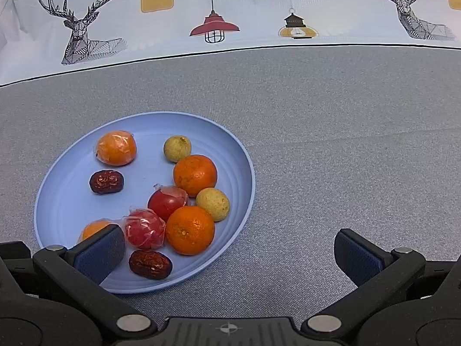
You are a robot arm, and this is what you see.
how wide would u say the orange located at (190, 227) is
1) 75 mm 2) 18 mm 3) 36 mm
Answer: 3)
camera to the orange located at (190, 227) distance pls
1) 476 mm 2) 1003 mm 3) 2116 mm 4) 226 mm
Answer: 4)
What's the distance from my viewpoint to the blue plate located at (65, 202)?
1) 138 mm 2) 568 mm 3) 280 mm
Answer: 3)
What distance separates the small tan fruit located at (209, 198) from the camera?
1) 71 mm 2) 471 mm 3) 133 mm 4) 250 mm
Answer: 4)
